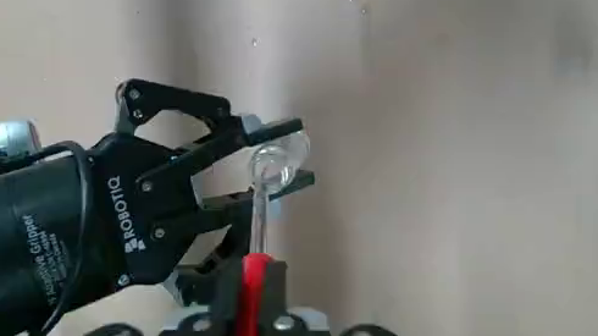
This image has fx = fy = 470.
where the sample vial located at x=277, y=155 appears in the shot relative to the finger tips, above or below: above
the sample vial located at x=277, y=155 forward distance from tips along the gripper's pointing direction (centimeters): 8.8
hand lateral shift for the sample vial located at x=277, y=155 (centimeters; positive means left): -0.6
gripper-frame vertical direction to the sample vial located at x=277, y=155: up
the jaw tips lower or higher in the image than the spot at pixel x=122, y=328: higher
